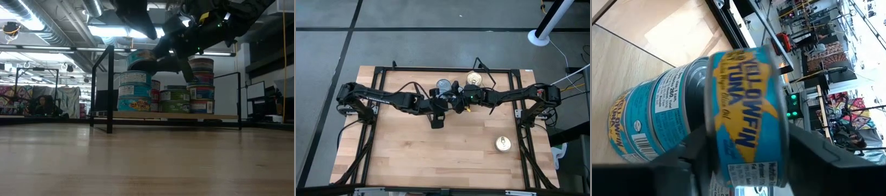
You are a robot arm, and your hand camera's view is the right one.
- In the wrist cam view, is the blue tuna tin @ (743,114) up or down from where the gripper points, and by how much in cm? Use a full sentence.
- In gripper coordinates, the vertical delta from the gripper's pointing axis to the blue tuna tin @ (743,114) is 2.2 cm up.
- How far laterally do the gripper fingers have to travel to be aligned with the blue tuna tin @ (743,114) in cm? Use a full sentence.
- To be in line with the blue tuna tin @ (743,114), the fingertips should slide 0.3 cm left.
